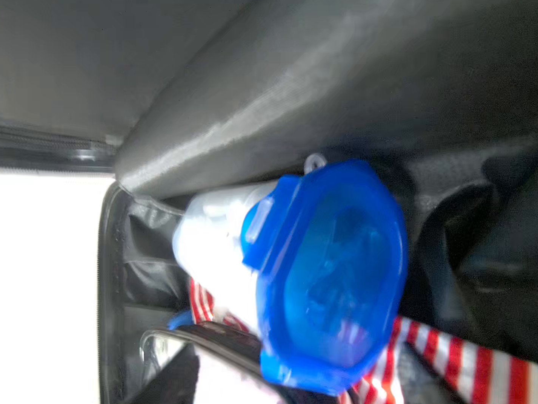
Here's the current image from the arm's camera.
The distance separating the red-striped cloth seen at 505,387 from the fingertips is 7.2 cm.
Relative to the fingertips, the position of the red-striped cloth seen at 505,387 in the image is lower.
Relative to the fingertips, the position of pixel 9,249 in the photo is higher.
